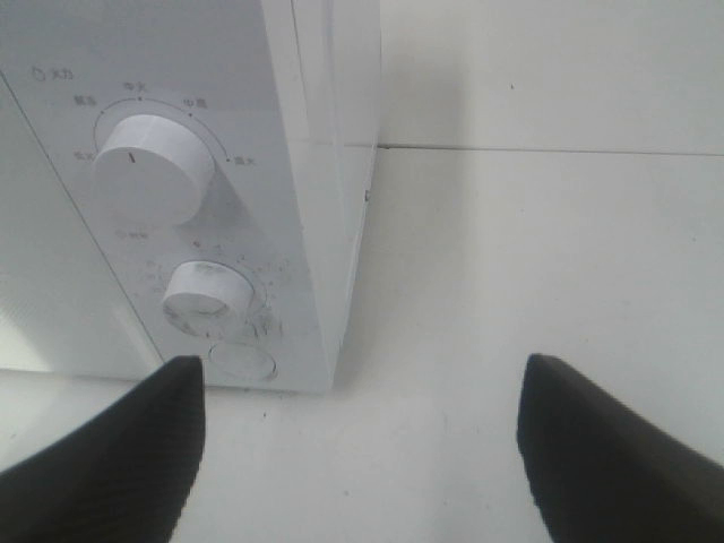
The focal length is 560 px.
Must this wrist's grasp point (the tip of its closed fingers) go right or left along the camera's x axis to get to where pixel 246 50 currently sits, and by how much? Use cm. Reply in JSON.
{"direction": "left", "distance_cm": 3.5}

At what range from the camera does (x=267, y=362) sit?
0.990ft

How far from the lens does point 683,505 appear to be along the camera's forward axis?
6.8cm

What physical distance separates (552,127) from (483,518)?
348 mm

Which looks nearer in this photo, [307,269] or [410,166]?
[307,269]

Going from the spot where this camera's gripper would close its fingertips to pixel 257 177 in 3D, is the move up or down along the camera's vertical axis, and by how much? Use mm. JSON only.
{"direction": "up", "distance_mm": 58}

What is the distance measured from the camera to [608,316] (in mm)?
372

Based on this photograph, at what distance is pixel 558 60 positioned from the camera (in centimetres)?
58.6

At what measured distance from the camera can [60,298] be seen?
28.1 cm

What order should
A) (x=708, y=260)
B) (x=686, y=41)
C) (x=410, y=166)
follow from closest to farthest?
(x=708, y=260)
(x=410, y=166)
(x=686, y=41)

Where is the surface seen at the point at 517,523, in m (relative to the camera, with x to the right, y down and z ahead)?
(0.078, 0.137, 0.287)

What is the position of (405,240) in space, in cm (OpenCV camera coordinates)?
(3.3, -0.7, 42.8)

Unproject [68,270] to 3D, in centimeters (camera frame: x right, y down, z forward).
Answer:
(-13.6, 1.0, 26.3)

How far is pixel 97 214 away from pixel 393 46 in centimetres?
46.7

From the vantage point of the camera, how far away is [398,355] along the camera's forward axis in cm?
35.8

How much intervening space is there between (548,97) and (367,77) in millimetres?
233

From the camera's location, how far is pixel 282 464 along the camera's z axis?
0.314 meters

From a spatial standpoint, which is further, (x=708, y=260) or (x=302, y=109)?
(x=708, y=260)

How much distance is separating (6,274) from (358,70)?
8.61 inches

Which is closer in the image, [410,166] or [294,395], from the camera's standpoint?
[294,395]

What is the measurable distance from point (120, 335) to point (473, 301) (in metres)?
0.220

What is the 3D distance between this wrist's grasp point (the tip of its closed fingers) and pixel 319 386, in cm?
20.3

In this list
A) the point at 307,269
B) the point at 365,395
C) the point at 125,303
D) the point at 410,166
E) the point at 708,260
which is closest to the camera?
the point at 307,269

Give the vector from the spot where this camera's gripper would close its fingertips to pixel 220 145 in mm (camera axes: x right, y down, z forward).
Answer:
(-50, -68, 77)

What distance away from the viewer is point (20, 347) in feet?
1.059

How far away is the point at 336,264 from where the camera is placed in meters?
0.307

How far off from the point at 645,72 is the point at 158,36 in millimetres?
528
